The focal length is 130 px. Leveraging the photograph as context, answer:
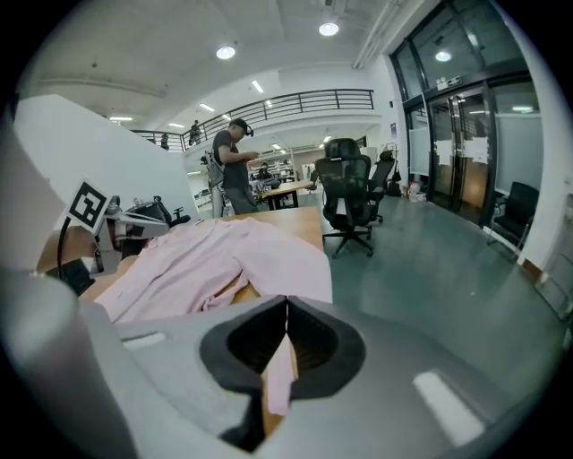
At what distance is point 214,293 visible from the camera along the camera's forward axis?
220mm

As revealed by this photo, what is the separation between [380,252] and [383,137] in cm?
442.9

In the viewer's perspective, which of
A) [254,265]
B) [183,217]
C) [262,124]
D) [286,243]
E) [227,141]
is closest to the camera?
[254,265]

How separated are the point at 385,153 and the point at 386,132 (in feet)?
9.389

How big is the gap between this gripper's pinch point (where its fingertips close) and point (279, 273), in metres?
0.150

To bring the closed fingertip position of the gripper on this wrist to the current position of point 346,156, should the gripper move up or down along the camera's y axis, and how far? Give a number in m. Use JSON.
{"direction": "up", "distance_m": 0.629}

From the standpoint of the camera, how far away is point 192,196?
3.524 metres

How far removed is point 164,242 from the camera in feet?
1.639

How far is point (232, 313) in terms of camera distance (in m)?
0.072

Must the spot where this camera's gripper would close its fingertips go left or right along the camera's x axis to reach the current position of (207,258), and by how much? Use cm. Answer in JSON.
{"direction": "left", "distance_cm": 22.1}

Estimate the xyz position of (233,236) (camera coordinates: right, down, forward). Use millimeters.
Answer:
(-188, 23, 444)

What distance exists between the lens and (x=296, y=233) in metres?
0.423

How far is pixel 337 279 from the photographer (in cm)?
119.8

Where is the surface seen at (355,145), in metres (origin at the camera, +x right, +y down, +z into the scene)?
(0.545, -0.672, 0.912)

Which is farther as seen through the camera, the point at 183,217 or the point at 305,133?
the point at 305,133

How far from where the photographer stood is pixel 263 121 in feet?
12.473

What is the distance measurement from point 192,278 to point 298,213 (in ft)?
1.515

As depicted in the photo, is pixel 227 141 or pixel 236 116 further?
pixel 236 116

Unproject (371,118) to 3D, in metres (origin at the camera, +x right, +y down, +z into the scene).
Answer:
(2.810, -3.739, 3.349)

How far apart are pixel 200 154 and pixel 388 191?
6774mm

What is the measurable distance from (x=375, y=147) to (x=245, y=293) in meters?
5.973

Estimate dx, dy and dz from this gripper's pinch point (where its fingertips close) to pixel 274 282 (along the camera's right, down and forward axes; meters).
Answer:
(-0.017, 0.044, 0.129)

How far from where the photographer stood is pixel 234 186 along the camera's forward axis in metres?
1.285

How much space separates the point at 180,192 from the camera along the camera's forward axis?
305.7 centimetres

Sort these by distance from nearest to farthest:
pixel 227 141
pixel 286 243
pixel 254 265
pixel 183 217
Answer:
pixel 254 265
pixel 286 243
pixel 227 141
pixel 183 217

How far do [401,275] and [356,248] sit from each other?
60.3 cm
